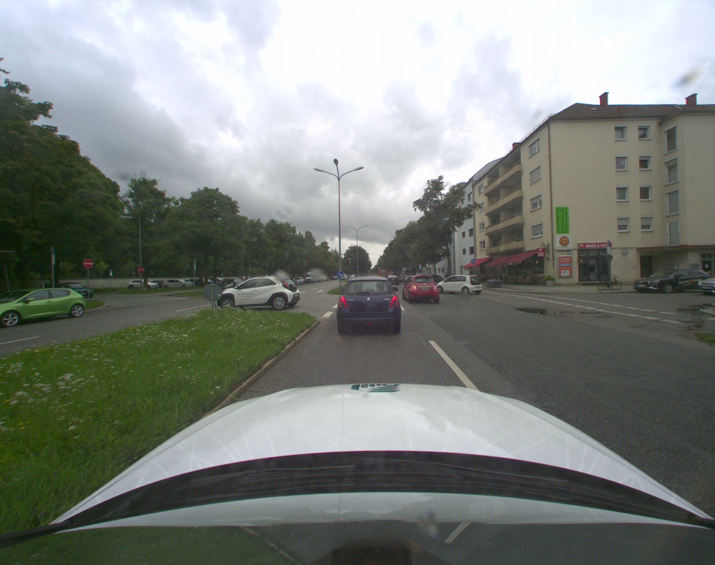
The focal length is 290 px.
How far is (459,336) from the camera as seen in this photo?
6985mm

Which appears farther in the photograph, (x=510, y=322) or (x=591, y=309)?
(x=591, y=309)

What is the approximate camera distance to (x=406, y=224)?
5734 cm

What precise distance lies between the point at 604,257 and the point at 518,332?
2539 cm

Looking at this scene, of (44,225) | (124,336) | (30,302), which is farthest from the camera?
(44,225)

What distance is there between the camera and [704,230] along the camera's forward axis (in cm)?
2301

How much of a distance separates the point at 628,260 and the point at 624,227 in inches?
132

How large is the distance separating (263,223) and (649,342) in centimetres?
4093

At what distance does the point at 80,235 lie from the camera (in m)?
16.1

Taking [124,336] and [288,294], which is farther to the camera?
[288,294]

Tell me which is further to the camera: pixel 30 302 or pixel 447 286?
pixel 447 286

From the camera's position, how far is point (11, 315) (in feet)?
39.5

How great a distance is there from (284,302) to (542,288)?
2144cm

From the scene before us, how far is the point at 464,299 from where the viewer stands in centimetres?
1749

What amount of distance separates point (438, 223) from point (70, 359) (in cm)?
2927

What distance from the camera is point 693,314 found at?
985 centimetres

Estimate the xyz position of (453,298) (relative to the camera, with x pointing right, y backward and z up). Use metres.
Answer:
(5.97, -18.04, -0.98)

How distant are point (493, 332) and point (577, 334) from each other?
1.98 metres

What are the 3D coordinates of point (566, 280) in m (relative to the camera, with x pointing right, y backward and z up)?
(18.58, -25.25, 0.14)

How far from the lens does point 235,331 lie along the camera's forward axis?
654 cm

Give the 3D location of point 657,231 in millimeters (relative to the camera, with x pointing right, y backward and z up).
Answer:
(26851, -24863, 4535)

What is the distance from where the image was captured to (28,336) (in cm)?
911

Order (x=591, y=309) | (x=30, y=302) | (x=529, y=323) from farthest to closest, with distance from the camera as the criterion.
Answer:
(x=30, y=302) → (x=591, y=309) → (x=529, y=323)
